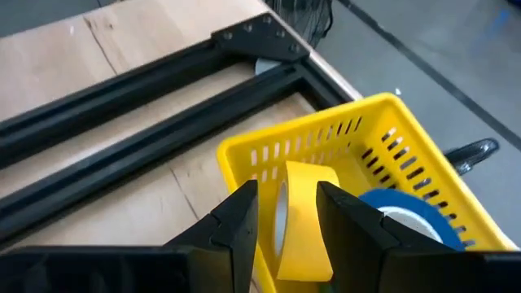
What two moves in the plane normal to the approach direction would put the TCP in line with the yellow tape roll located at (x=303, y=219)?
I'd say 0.8 cm to the right and 1.4 cm down.
